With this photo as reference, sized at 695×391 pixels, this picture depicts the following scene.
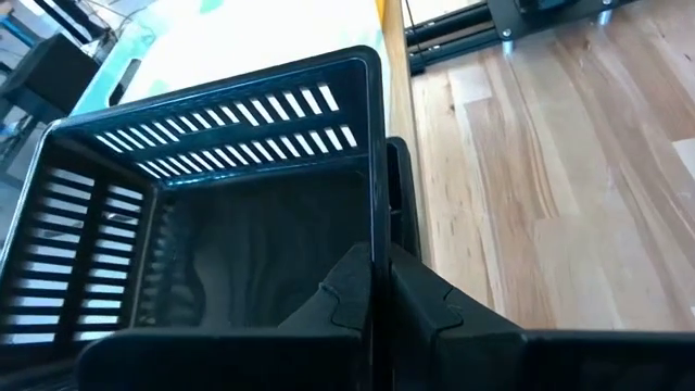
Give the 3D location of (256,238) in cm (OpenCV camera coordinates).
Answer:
(-5.1, 2.2, 19.2)

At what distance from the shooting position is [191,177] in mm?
212

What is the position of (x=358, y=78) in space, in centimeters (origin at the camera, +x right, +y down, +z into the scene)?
(0.4, -4.8, 14.0)

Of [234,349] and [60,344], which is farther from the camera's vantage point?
[60,344]

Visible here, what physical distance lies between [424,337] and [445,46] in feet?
1.612

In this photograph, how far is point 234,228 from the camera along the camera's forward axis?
200 millimetres

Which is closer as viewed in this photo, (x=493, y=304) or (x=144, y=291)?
(x=144, y=291)

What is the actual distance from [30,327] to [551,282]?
0.348m

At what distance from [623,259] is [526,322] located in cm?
9.5

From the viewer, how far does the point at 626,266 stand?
0.283 m

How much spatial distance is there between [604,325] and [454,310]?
282 millimetres

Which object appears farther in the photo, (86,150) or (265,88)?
(86,150)

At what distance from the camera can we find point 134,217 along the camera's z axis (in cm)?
20.6

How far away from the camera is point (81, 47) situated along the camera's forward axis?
10.759ft

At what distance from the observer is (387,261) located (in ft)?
0.298

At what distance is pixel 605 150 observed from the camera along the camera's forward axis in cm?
33.7

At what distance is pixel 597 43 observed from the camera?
402mm

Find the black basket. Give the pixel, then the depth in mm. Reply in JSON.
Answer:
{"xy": [379, 235], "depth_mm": 98}
